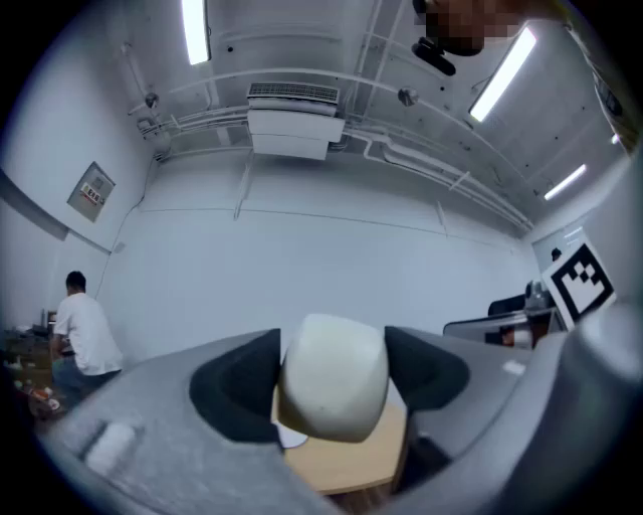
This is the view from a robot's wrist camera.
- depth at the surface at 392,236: 4.9 ft
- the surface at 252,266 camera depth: 3.8 ft
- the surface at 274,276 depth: 3.9 ft
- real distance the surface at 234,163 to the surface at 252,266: 4.4 ft
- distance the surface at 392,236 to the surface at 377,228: 0.6 ft
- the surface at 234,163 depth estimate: 5.0 ft
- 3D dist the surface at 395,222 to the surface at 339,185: 2.5 ft
